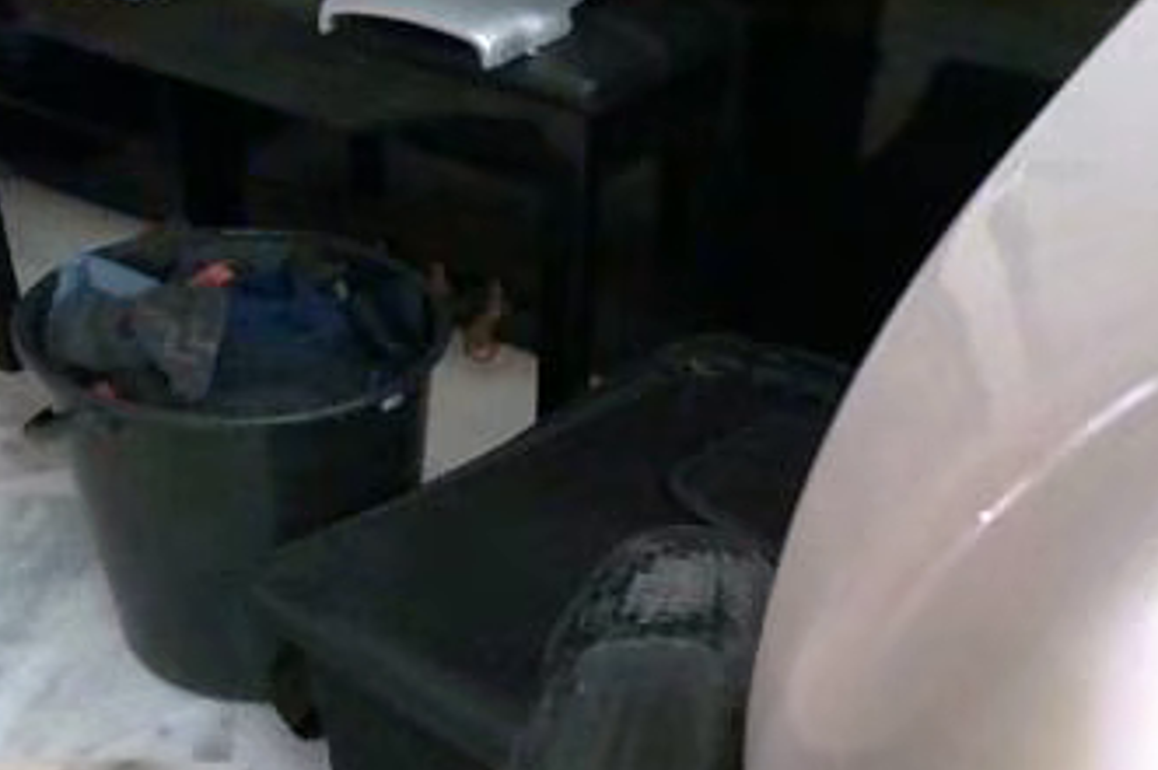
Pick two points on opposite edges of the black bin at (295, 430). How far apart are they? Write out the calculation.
Actual size ≈ 24.8 cm
Opposite edges: (88, 508), (429, 381)
Apparent size = √((429 − 88)² + (508 − 381)²) = 364 px
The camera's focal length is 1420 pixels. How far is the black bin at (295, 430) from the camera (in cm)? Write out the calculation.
Distance from the camera = focal length × actual size ÷ apparent size = 1420 × 24.8 ÷ 364 = 96.7 cm
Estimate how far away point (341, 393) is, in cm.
93.3
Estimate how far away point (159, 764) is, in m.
0.97
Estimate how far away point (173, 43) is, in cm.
98.5
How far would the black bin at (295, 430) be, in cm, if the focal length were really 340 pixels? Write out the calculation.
Distance from the camera = focal length × actual size ÷ apparent size = 340 × 24.8 ÷ 364 = 23.2 cm
